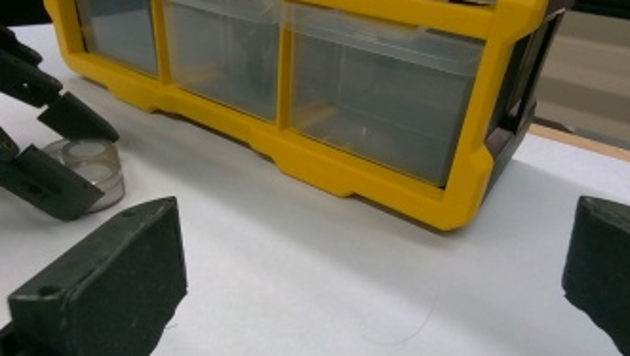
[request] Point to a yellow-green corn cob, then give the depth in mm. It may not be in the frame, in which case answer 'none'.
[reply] none
